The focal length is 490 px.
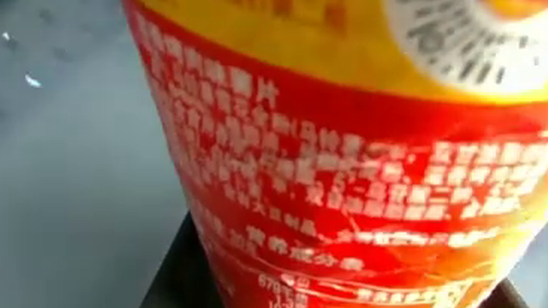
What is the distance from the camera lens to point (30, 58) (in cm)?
27.5

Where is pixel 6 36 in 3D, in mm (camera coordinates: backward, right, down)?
(-263, -139, -60)

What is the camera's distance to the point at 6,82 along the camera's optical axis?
266mm

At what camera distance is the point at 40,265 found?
23.0 cm

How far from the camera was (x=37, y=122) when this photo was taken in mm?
278

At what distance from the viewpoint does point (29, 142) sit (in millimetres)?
272

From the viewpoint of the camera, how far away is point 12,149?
268 mm

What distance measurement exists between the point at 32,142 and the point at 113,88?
0.186 feet

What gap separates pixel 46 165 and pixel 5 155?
2.3 centimetres

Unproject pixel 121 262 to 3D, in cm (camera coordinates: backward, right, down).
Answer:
(-23.1, -7.3, 5.2)

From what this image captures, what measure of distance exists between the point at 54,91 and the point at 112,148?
50 mm

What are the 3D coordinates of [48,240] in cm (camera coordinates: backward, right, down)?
(-23.9, -11.1, 4.3)

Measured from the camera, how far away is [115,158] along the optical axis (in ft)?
0.892

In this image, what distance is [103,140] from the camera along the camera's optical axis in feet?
0.911

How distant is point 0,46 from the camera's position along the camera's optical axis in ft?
0.855
